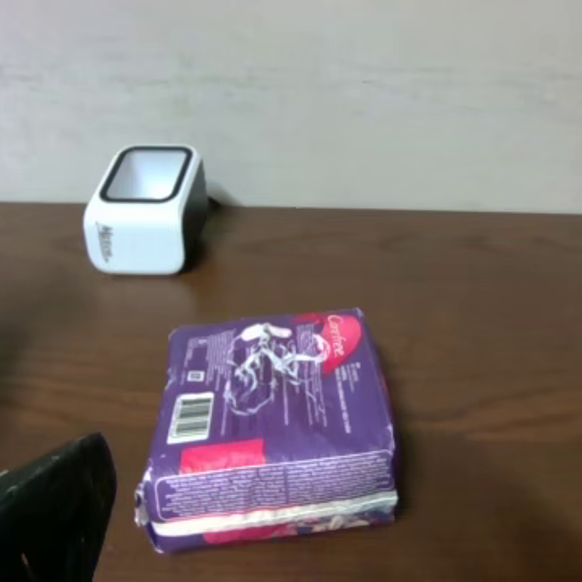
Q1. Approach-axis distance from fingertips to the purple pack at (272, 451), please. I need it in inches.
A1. 4.1 in

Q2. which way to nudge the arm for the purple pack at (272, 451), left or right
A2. Left

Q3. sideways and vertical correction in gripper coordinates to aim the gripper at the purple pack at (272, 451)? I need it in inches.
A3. Left by 1.7 in, down by 3.4 in

